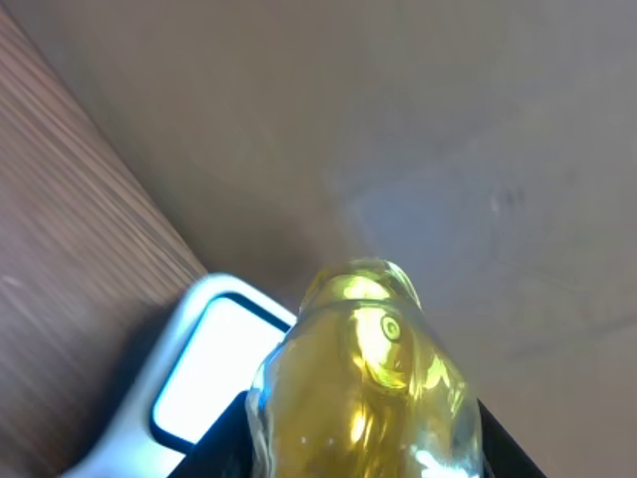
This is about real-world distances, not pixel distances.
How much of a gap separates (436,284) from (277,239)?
117 millimetres

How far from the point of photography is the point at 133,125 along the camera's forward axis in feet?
1.22

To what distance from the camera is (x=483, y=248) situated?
0.28 meters

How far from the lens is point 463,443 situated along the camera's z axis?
76 mm

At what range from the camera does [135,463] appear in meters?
0.23

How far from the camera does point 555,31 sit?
0.717 feet

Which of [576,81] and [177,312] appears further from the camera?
[177,312]

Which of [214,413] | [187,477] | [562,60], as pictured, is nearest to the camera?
[187,477]

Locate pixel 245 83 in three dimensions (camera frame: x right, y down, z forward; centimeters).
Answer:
(-4.4, -9.7, 31.4)

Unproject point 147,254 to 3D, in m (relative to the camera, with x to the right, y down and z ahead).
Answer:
(-0.117, 0.011, 0.360)

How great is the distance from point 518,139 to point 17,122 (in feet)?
1.01

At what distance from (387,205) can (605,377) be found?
17.0 cm

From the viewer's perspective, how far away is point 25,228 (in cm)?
31.1

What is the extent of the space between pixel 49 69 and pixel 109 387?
225 mm

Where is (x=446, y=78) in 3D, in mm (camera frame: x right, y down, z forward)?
(67, -84, 252)

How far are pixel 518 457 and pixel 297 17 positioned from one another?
0.875 ft

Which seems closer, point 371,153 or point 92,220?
point 371,153

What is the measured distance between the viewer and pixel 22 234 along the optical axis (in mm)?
308

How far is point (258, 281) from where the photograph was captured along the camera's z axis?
38.3cm

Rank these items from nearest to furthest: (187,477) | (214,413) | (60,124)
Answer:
(187,477), (214,413), (60,124)

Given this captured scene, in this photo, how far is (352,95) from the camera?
0.28m

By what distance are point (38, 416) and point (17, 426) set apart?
0.033 ft

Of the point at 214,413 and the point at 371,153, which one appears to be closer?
the point at 214,413
